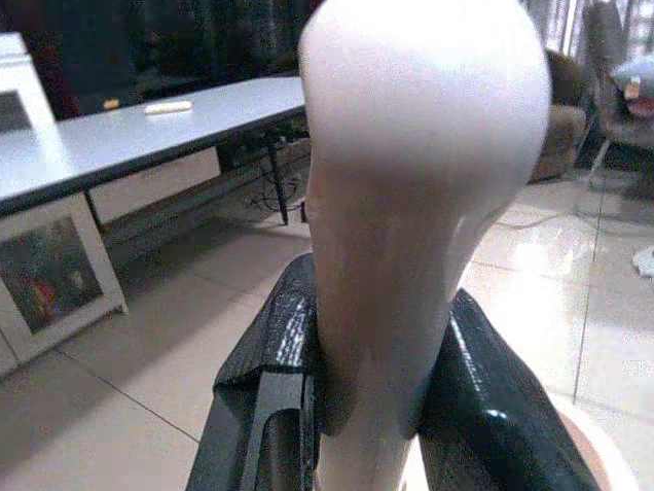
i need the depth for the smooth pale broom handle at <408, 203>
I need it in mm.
62 mm.
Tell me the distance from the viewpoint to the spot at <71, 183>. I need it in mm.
672 mm.
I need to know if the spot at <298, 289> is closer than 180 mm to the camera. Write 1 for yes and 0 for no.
1
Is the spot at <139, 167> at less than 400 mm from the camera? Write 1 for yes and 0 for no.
0
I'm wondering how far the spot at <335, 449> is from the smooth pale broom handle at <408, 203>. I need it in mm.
48 mm.
